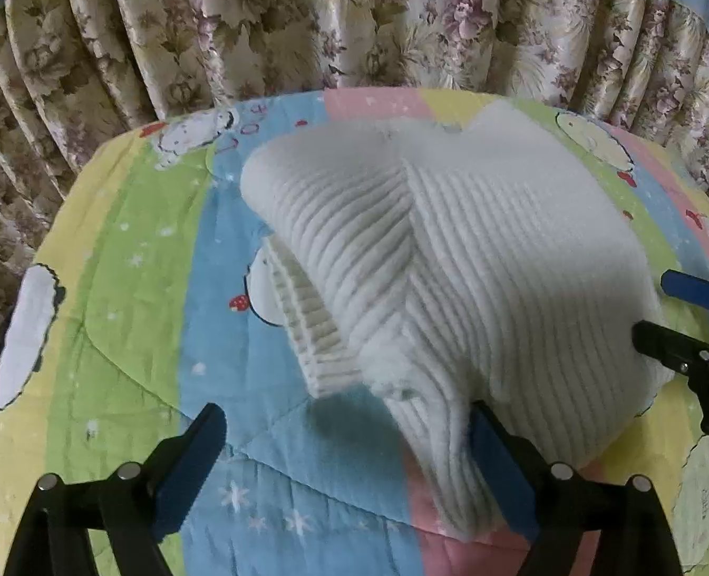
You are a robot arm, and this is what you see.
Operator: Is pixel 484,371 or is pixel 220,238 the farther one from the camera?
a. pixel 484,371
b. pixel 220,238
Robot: b.
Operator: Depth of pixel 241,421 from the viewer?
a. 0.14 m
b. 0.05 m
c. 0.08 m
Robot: a.
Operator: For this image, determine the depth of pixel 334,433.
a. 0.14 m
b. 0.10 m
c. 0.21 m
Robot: a.
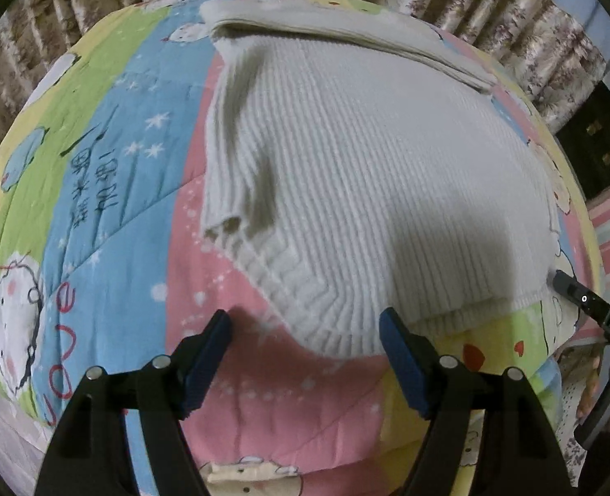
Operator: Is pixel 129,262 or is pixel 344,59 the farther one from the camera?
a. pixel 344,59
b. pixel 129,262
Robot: a.
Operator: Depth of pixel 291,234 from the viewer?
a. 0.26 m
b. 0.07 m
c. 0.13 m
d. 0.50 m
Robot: c.
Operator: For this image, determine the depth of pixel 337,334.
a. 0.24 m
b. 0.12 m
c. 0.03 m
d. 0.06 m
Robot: b.
